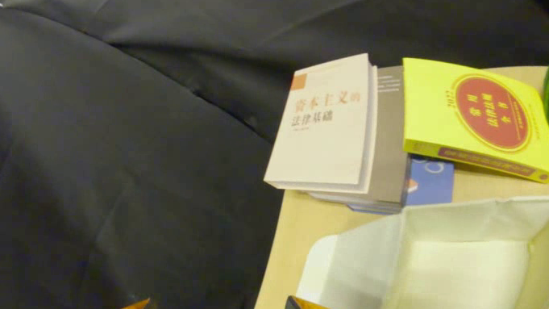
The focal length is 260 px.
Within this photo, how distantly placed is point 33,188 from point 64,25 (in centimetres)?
50.9

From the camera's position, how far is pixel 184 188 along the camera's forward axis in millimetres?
667

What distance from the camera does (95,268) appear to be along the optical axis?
1.577 feet

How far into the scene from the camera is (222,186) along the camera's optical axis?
0.747 meters

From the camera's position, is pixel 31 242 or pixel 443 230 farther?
pixel 31 242

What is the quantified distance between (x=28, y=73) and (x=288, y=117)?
631 millimetres

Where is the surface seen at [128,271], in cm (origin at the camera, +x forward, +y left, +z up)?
(53.9, 37.8, -34.9)

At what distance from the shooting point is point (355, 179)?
0.337 meters

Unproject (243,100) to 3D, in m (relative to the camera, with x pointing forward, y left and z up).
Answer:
(0.723, 0.082, 0.177)

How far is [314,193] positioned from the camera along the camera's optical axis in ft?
1.437

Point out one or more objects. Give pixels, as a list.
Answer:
- yellow book [477,119]
- white storage box [452,272]

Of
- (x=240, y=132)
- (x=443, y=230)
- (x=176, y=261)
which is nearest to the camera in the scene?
(x=443, y=230)

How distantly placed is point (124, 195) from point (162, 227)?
0.473 ft

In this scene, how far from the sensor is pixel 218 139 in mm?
743

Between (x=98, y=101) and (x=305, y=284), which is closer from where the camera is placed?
(x=305, y=284)

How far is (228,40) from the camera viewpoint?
1.788ft

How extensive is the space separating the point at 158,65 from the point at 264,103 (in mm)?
318

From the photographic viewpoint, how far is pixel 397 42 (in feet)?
1.486
